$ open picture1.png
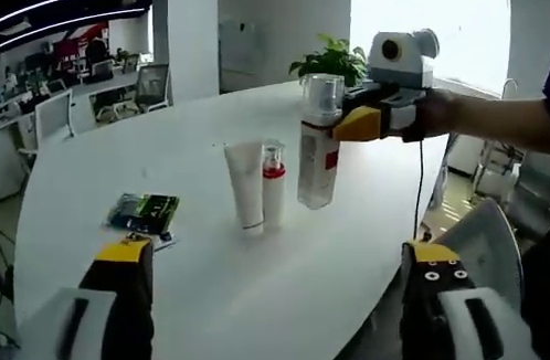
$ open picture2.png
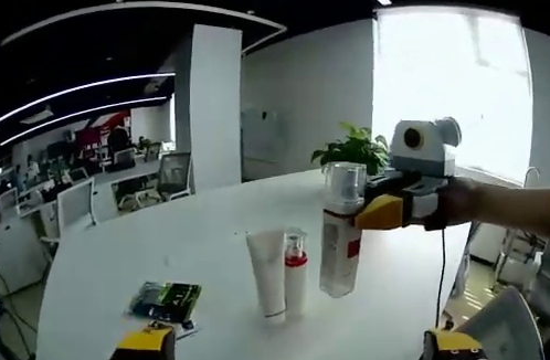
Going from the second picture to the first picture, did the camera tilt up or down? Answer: down
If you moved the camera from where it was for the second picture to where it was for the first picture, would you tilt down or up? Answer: down
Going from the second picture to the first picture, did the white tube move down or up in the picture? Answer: up
